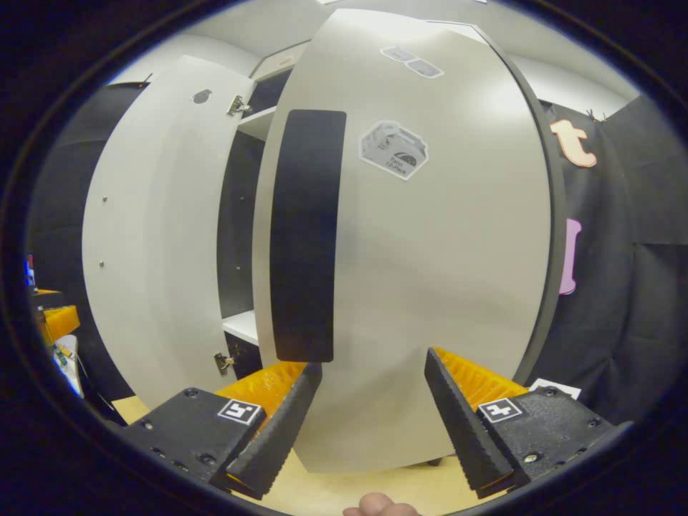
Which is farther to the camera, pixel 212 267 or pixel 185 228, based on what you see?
pixel 212 267

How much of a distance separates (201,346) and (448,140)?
0.483m

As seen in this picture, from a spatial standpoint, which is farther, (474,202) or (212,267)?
(212,267)

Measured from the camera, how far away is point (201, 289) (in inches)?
13.44

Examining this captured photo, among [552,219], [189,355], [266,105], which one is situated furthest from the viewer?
[266,105]

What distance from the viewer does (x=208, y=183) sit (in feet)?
1.082

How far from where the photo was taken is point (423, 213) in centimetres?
16.0

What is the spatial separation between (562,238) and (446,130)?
163 mm

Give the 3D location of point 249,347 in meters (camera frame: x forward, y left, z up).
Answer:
(0.449, 0.216, -0.222)

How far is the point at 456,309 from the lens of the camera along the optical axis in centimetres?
16.5

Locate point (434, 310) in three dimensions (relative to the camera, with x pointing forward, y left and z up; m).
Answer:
(0.167, -0.071, -0.047)

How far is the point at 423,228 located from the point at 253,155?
42.8cm

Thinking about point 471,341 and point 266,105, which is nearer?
point 471,341

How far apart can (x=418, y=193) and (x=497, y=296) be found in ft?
0.388

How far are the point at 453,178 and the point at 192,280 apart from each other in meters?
0.395

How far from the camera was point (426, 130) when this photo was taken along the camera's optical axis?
0.500 feet

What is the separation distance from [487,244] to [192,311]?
423 millimetres

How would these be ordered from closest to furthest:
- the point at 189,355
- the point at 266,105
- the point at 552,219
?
the point at 552,219
the point at 189,355
the point at 266,105

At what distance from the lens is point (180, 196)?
0.921ft

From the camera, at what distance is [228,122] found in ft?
1.062

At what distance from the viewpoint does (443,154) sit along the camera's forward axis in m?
0.154

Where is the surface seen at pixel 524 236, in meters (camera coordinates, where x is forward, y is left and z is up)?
(0.154, -0.156, 0.023)

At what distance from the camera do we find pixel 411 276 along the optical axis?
6.51 inches
